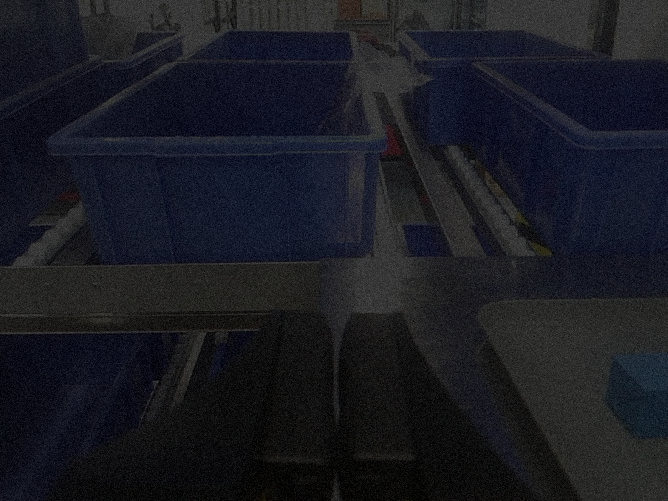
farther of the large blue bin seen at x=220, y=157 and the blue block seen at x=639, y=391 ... large blue bin
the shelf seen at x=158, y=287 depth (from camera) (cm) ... 59.7
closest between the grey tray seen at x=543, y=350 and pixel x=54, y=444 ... grey tray seen at x=543, y=350
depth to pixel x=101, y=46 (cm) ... 111.3
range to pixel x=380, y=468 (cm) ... 7.5
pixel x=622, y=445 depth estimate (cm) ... 29.8
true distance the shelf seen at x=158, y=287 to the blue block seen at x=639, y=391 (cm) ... 47.8
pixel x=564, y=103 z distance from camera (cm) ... 93.1
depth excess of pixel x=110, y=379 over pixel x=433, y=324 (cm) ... 64.4
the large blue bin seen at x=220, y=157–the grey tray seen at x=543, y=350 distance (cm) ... 34.6
